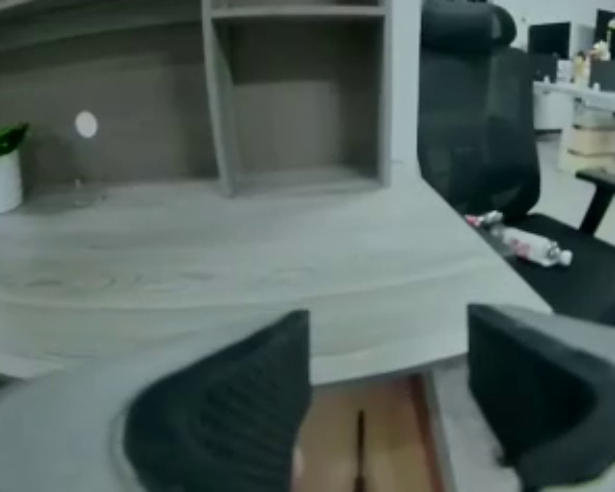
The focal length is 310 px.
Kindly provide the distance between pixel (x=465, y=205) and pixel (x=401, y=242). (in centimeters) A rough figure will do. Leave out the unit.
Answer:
61
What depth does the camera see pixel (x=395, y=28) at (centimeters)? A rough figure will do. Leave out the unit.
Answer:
45
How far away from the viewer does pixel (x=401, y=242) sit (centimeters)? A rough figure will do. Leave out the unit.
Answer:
35
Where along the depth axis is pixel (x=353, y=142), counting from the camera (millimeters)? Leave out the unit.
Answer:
565
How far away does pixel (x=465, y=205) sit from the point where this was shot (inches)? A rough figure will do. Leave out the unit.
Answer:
33
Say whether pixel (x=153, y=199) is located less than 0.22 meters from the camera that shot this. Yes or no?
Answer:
No
